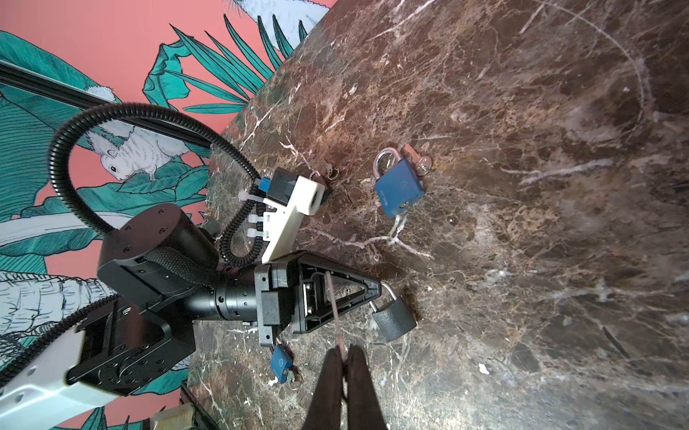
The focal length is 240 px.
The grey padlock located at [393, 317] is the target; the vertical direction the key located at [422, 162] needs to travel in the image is down.
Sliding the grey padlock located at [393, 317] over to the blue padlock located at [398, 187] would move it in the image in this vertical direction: up.
